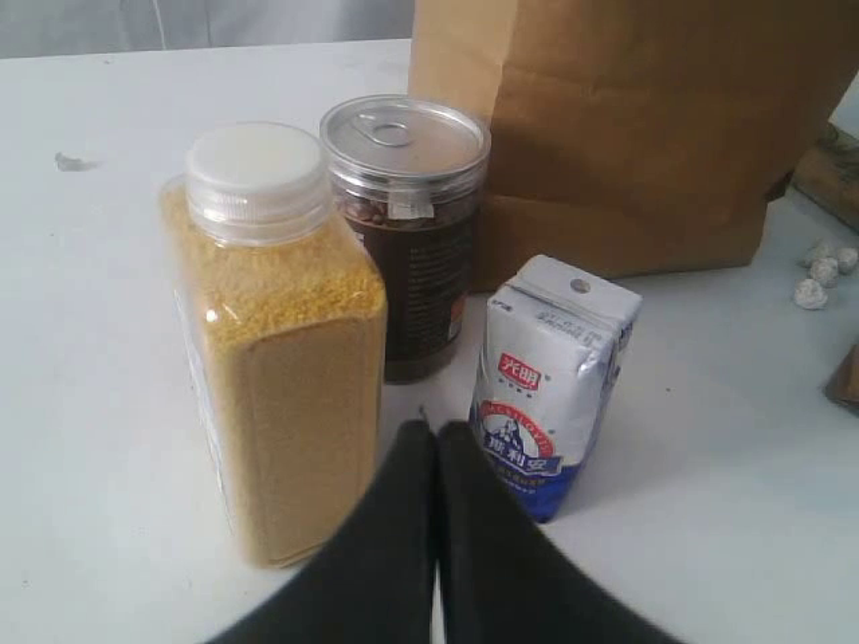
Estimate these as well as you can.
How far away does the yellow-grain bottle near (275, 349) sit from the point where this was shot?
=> 7.0 inches
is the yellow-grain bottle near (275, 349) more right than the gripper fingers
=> no
